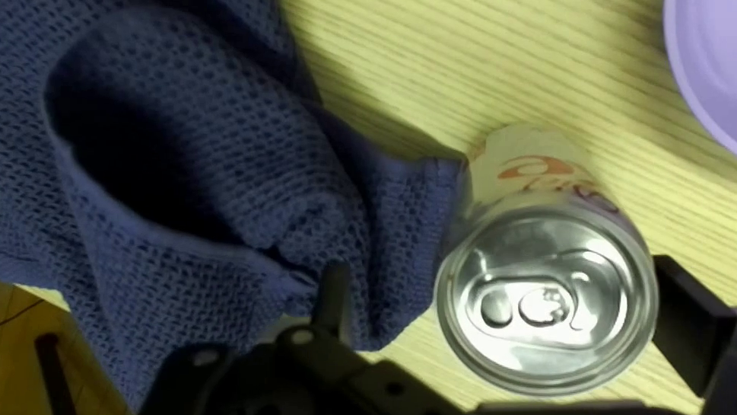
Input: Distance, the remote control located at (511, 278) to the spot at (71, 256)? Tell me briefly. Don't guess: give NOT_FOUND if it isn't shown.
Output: NOT_FOUND
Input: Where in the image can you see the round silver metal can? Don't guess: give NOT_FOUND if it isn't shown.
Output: (547, 301)
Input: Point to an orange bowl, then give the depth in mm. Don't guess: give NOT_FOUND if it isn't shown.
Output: NOT_FOUND
